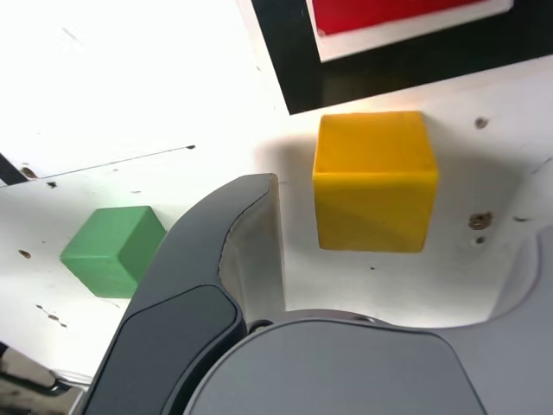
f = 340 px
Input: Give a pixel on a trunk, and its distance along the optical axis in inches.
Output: This photo doesn't show any trunk.
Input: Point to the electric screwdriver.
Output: I can't spot any electric screwdriver.
